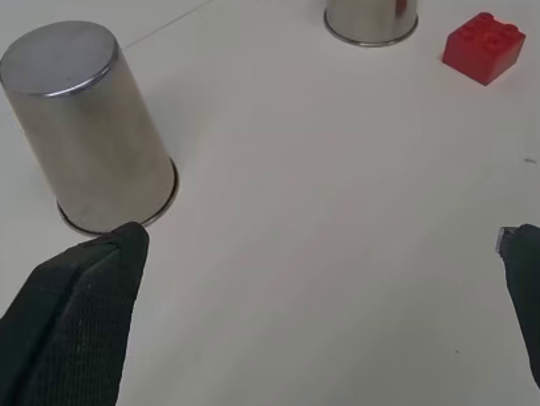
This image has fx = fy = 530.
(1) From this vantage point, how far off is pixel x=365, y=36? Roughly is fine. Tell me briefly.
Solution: Along the camera's viewing axis, pixel x=365, y=36 is 13 inches out.
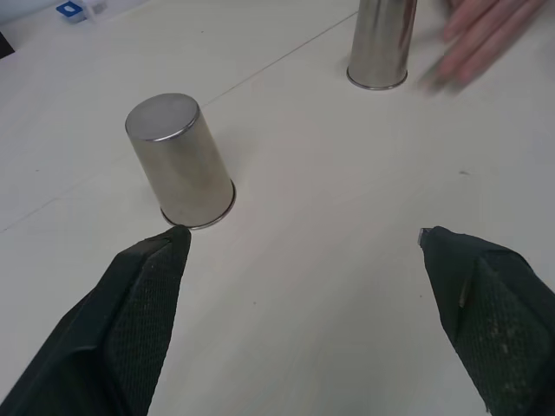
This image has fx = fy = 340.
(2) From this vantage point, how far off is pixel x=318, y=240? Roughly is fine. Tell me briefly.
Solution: Along the camera's viewing axis, pixel x=318, y=240 is 9 inches out.
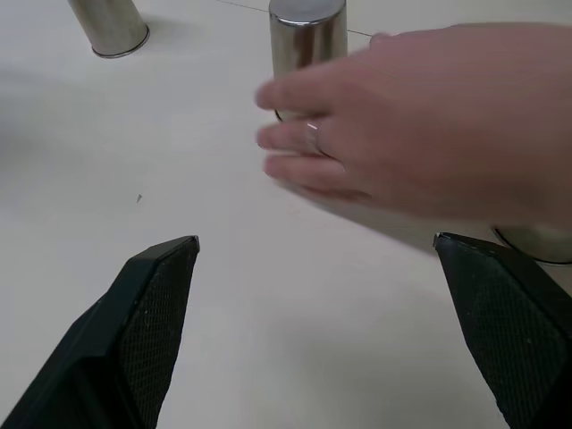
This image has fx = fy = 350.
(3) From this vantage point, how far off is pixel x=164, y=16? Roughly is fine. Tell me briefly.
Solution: Along the camera's viewing axis, pixel x=164, y=16 is 15 inches out.
